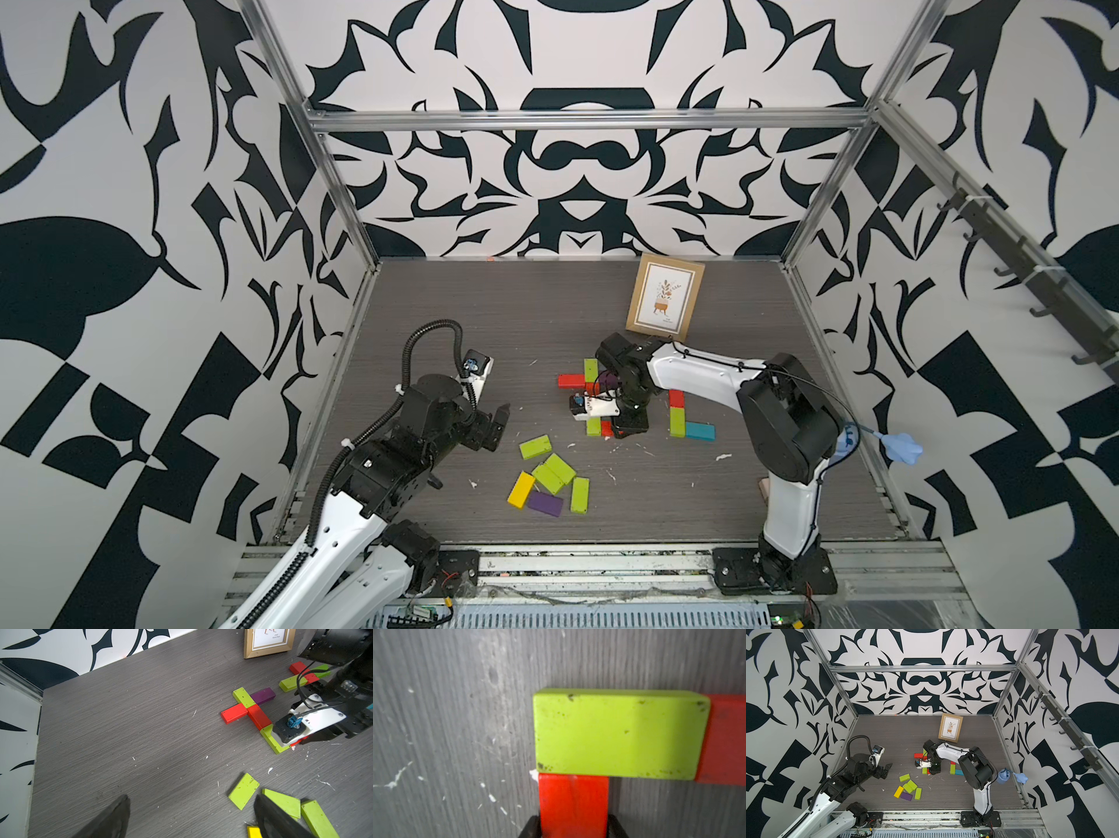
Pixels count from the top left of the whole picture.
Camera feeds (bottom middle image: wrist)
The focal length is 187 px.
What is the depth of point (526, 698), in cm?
8.0
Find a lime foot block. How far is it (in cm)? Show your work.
Location: (618, 734)
Opposite edges: (534, 729), (703, 736)
Apparent span = √((703 − 534)² + (736 − 729)²) = 169 px
True span ≈ 5.8 cm
Depth = focal length × true span ÷ apparent span = 187 × 5.8 ÷ 169 = 6.4 cm
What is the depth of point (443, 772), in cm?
9.4
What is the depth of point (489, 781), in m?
0.093
